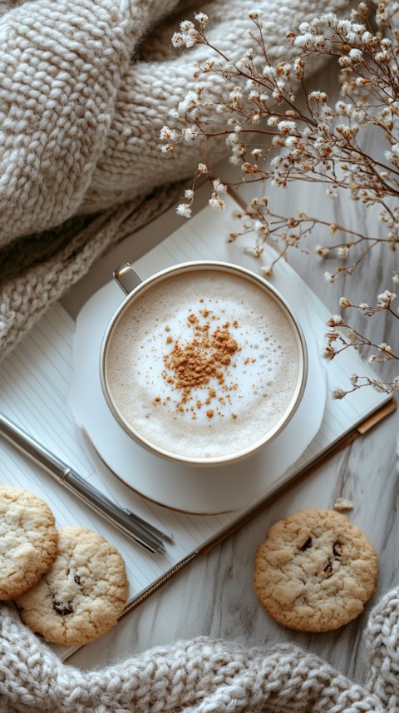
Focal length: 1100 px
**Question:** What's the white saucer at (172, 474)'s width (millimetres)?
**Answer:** 132 mm

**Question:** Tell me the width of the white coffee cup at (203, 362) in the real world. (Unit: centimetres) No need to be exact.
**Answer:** 11 cm

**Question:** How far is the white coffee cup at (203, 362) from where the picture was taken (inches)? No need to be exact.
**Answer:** 22 in

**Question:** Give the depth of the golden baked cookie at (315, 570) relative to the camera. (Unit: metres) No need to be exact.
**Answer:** 0.60 m

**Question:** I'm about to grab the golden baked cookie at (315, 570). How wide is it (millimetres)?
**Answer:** 66 mm

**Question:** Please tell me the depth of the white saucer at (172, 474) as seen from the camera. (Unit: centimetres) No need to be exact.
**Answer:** 59 cm

